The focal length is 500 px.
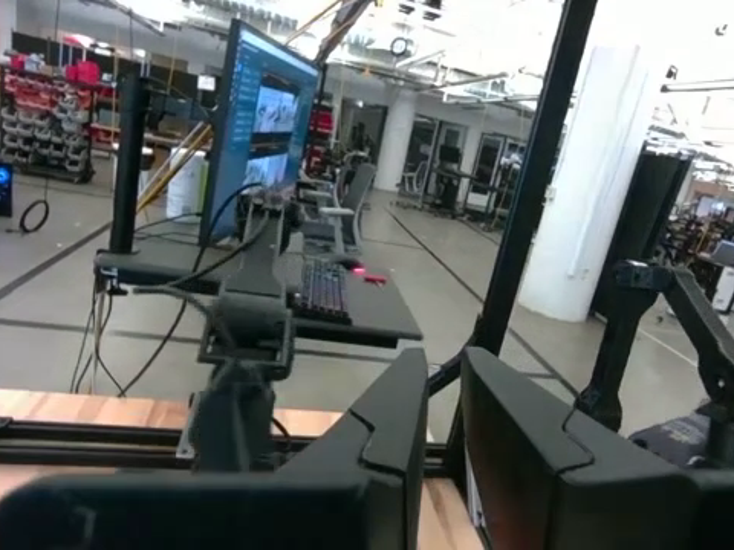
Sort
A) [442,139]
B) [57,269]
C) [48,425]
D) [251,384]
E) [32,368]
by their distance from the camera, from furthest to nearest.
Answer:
[442,139] > [57,269] > [32,368] > [48,425] > [251,384]

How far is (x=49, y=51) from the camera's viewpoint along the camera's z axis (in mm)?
4978

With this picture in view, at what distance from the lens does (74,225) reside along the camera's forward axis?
446.5cm

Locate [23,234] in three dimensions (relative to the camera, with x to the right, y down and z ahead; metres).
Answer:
(-2.670, -0.315, 4.025)

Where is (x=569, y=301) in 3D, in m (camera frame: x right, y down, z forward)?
(1.781, 0.235, 4.240)

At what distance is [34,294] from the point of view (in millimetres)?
3101

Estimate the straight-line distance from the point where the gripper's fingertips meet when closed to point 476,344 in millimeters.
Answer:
683

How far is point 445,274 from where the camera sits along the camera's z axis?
16.568 feet

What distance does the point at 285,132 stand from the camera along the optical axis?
130.8cm

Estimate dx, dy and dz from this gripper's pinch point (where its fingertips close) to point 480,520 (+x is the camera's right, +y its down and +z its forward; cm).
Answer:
(15.5, 35.2, 62.7)

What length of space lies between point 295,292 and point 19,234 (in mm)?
3736

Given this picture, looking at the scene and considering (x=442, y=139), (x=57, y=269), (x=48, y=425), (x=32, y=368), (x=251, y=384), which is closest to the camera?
(x=251, y=384)

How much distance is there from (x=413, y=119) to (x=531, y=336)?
2699 millimetres

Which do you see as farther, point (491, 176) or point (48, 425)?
point (491, 176)

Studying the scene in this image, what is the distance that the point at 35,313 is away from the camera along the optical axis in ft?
9.460

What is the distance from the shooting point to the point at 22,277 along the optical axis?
330.0cm

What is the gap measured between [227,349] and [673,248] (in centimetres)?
586.8

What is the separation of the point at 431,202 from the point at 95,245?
10.760 feet

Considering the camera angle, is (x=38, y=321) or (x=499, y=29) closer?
(x=38, y=321)

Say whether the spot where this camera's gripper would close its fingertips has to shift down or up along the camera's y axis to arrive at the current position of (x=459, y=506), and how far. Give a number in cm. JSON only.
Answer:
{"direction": "down", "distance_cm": 34.5}

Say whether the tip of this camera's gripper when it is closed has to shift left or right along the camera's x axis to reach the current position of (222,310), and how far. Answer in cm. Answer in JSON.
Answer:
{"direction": "left", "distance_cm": 15.0}

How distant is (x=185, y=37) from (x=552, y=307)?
4.367 m

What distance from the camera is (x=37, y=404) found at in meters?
0.825

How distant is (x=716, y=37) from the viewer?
3975 mm

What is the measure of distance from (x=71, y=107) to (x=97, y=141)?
51.1cm

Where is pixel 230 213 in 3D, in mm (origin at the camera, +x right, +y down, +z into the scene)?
(-288, -131, 1071)
